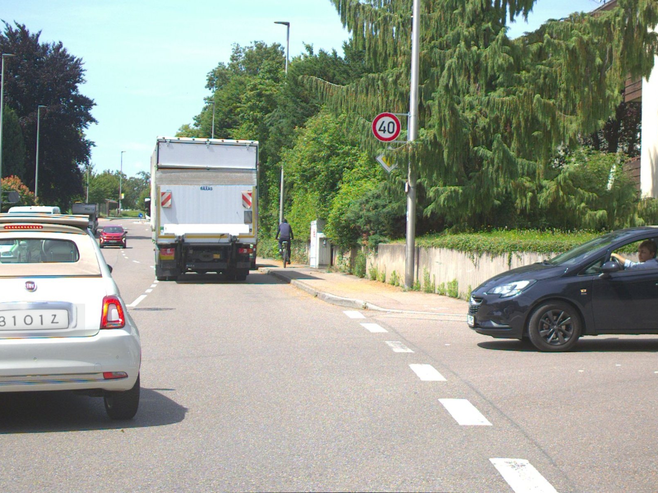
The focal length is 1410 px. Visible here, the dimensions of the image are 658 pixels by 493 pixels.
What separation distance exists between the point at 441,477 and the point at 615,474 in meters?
1.08

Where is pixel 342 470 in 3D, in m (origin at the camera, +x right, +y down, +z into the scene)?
(0.08, 1.36, 8.63)

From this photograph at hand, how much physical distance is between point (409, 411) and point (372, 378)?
242 centimetres

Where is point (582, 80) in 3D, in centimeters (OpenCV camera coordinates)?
(525, -342, 2916)

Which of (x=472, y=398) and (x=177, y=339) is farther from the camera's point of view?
(x=177, y=339)

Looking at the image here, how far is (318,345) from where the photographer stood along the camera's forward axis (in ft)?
57.4

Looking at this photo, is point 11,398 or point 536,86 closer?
point 11,398

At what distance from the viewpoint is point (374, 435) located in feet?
33.1

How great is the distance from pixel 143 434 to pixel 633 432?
3597mm

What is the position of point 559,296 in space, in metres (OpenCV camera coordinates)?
(2.68, 0.58, 16.39)

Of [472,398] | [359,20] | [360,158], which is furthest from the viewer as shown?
[360,158]

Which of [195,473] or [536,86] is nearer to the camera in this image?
[195,473]

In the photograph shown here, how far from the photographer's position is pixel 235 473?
27.9 ft

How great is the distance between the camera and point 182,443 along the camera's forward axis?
958 centimetres

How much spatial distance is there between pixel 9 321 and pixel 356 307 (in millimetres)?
15237

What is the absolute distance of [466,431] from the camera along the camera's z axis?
1013 cm

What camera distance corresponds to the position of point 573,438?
10.1 m

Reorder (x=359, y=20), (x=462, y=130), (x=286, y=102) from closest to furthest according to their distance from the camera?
(x=462, y=130) → (x=359, y=20) → (x=286, y=102)

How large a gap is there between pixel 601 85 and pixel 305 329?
39.9ft

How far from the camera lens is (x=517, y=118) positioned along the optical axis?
1191 inches

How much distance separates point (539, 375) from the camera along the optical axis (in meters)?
14.1

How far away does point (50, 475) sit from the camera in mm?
8391

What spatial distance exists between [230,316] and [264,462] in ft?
44.7
